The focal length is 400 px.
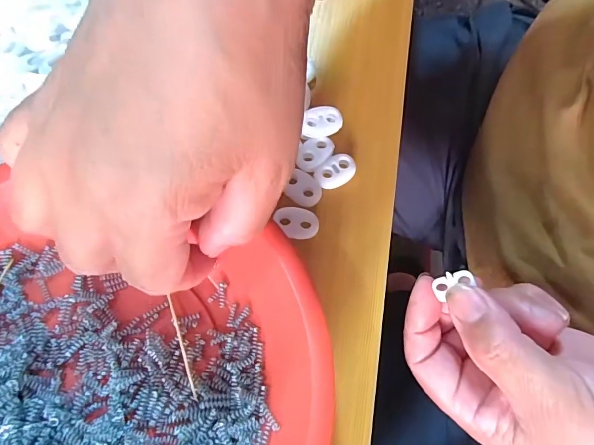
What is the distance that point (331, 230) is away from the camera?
19.3cm

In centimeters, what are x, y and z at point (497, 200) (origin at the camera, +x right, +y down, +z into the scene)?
(12.8, -1.4, 25.3)

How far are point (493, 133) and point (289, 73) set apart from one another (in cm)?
19.7

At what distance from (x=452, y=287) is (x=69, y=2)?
236mm

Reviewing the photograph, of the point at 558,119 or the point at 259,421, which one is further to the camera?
the point at 558,119

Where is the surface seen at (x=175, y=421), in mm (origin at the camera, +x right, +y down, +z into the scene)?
(-49, 80, 160)

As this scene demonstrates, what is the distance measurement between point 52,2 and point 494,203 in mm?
273

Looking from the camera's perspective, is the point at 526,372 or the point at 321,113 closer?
the point at 526,372

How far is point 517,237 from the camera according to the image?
239 millimetres

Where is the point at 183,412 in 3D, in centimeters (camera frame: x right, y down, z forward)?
(-4.6, 7.7, 16.1)

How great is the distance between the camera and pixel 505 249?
246mm

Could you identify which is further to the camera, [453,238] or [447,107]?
[453,238]

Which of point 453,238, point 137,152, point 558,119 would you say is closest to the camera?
point 137,152

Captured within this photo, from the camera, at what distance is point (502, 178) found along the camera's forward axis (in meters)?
0.25

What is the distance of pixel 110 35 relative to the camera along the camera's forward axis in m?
0.11

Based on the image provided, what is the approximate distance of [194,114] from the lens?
0.338 ft

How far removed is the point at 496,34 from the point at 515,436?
0.28m

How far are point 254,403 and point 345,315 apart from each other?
0.05m

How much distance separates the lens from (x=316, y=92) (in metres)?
0.22

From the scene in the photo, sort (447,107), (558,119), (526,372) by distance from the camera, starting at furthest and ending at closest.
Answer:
(447,107)
(558,119)
(526,372)

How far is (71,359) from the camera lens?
16.9 centimetres

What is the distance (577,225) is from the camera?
204 mm

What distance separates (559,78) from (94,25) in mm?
243
